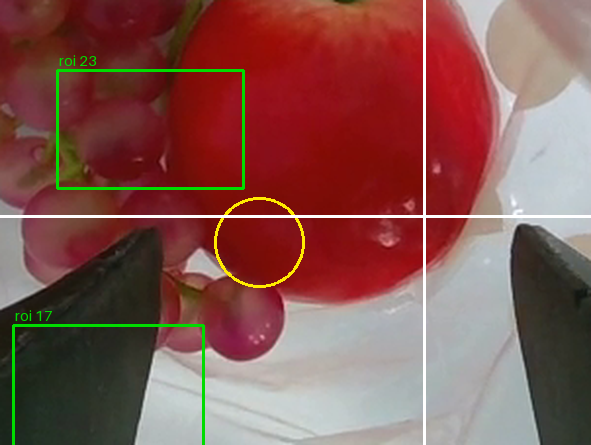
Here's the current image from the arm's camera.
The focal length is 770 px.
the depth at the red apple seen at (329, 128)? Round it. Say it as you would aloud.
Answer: fifteen centimetres
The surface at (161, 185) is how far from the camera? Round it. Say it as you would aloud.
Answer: sixteen centimetres
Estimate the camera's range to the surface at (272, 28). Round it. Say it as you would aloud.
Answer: fifteen centimetres
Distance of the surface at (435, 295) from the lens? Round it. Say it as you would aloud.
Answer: twenty-six centimetres
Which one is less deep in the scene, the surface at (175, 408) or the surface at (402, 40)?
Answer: the surface at (402, 40)
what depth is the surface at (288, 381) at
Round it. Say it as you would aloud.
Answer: twenty-six centimetres
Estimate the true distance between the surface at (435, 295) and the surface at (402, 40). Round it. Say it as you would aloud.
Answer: thirteen centimetres
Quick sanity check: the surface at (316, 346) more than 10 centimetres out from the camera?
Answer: yes
